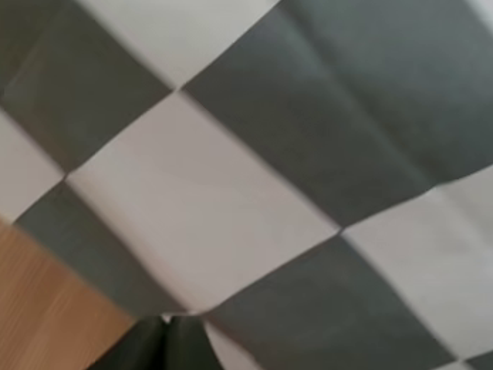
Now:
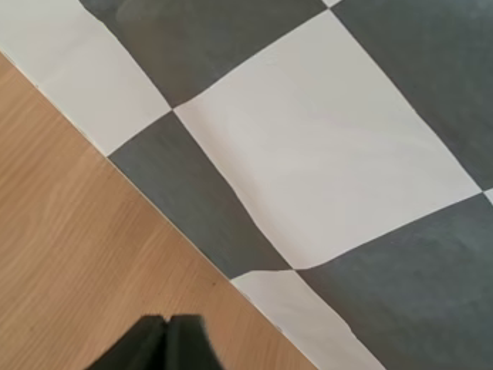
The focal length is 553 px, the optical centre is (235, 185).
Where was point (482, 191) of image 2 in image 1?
[338, 231]
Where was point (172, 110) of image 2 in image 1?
[63, 179]
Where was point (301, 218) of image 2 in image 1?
[191, 266]
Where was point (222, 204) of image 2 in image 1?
[121, 258]
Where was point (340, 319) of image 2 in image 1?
[243, 354]
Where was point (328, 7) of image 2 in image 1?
[177, 89]
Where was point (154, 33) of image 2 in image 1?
[36, 113]
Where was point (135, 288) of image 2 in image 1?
[44, 345]
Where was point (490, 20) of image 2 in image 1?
[310, 93]
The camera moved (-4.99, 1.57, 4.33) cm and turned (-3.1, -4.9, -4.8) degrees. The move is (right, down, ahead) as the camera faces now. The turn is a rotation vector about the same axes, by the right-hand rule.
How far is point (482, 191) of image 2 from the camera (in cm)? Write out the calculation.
In image 1: (338, 231)
Lens distortion: small
Without the rotation = (338, 231) rotated by (3.1, 4.9, 4.8) degrees = (384, 212)
Shift in x = 384 − 482 = -98 px
Pixels from centre = 384 − 235 = 149 px
Depth = (focal length × move right − pixels from centre × move ahead) / shift = (553 × (-4.99) − 149 × 4.33) / (-98) = (-2759.47 − 645.17) / (-98) = -3404.64 / (-98) = 34.7 cm
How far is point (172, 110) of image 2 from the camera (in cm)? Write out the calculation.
In image 1: (63, 179)
Lens distortion: small
Without the rotation = (63, 179) rotated by (3.1, 4.9, 4.8) degrees = (116, 137)
Shift in x = 116 − 172 = -56 px
Pixels from centre = 116 − 235 = -119 px
Depth = (focal length × move right − pixels from centre × move ahead) / shift = (553 × (-4.99) − (-119) × 4.33) / (-56) = (-2759.47 − (-515.27)) / (-56) = -2244.2 / (-56) = 40.1 cm
